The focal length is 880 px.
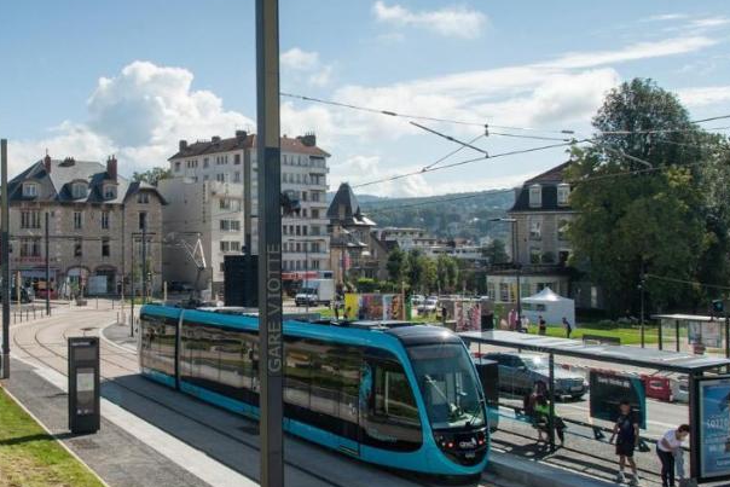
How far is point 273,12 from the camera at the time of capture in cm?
956

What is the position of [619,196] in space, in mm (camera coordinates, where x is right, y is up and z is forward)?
(16992, 3167, 64903)

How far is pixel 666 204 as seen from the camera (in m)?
62.7

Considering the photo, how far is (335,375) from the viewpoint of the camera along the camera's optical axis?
18772mm

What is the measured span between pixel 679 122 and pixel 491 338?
49014 mm

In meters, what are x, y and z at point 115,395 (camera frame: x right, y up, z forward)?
(-7.69, -4.71, 26.16)

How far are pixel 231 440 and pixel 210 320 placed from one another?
19.2ft

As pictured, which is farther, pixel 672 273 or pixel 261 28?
pixel 672 273

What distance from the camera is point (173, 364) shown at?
92.0 ft

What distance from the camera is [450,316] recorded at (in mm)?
53468

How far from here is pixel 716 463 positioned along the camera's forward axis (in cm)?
1714

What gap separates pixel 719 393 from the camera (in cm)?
1719

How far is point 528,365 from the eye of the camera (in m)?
30.5

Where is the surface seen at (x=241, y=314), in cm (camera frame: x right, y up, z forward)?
(-349, -200, 2431)

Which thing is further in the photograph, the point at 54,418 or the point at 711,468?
the point at 54,418

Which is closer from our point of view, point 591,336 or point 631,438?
point 631,438

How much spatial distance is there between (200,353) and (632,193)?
1783 inches

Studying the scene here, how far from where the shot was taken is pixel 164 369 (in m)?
28.8

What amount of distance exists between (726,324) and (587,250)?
33567mm

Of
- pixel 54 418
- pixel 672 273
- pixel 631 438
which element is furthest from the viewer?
pixel 672 273

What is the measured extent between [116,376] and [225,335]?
28.6 feet

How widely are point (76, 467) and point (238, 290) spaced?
39.8 ft

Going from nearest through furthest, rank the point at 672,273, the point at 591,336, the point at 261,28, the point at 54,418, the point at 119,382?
the point at 261,28
the point at 54,418
the point at 119,382
the point at 591,336
the point at 672,273
